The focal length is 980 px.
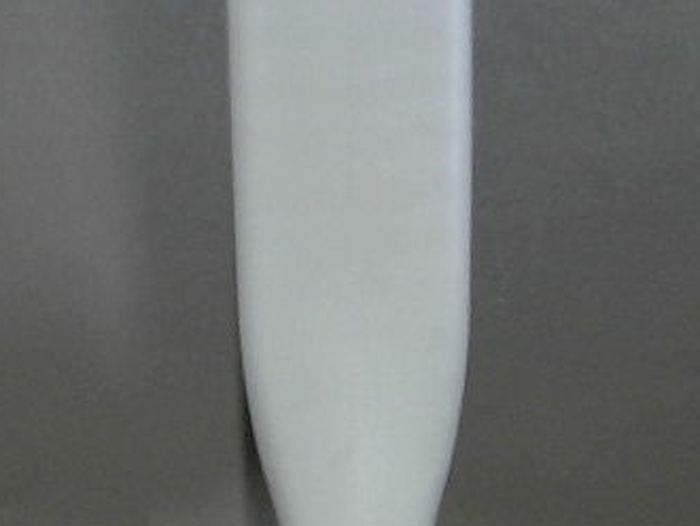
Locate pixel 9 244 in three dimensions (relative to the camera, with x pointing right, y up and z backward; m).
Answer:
(-0.078, 0.004, -0.221)

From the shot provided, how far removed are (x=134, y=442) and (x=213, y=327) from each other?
32 mm

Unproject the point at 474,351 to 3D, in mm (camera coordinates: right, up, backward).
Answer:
(28, -20, -220)

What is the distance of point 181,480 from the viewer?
0.220 metres

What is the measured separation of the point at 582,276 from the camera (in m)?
0.220

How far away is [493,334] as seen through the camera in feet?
0.720

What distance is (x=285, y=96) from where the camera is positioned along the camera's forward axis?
20.6cm

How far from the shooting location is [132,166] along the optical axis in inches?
8.70

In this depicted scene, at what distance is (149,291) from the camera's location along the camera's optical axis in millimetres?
221

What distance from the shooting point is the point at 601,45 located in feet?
0.722

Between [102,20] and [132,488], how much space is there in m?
0.106

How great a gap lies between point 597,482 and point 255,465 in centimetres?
7.6

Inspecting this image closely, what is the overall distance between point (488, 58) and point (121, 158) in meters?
0.084

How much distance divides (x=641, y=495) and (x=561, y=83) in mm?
93

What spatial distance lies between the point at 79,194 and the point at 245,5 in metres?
0.056

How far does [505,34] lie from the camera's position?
22.0cm

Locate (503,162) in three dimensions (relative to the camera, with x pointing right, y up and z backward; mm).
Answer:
(34, 22, -220)

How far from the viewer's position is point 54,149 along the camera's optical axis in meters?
0.221
